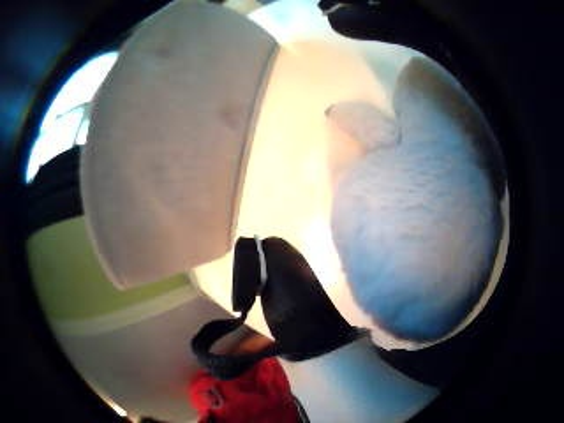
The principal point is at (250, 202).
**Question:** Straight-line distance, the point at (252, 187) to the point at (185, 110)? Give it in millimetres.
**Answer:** 106 mm

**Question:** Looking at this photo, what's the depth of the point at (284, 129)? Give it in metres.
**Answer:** 0.128 m

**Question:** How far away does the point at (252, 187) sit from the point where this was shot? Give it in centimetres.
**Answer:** 16.1 cm

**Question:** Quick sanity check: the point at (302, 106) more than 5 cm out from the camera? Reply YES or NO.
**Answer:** YES

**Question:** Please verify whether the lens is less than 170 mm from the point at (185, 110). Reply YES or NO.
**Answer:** YES

